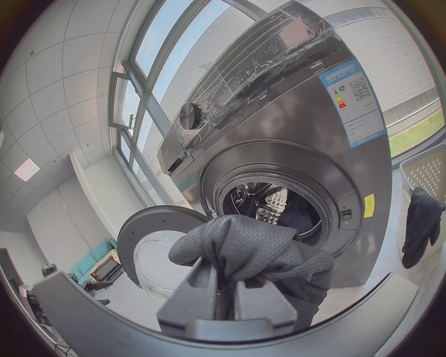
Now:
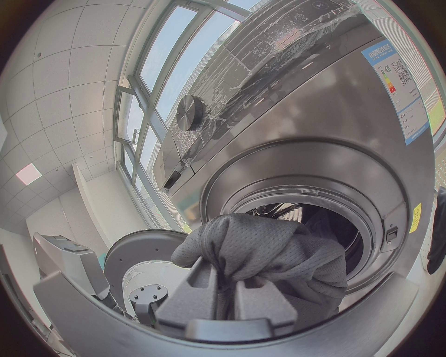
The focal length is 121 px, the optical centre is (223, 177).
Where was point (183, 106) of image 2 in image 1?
[185, 111]
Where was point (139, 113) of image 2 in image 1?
[134, 97]
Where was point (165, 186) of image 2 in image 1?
[169, 170]
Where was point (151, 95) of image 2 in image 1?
[147, 80]
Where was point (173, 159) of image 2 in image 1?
[176, 148]
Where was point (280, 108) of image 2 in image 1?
[252, 119]
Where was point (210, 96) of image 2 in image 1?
[205, 106]
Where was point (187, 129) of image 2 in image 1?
[189, 128]
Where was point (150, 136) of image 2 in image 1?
[146, 120]
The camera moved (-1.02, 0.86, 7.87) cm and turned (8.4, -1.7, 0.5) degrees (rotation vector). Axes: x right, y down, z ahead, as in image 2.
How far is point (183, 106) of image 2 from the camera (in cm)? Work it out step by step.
Same point in image 1: (185, 111)
Lens distortion: too large to triangulate
Depth ≈ 17.3 cm
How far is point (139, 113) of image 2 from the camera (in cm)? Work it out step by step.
Same point in image 1: (134, 97)
Lens distortion: too large to triangulate
Depth ≈ 164.3 cm
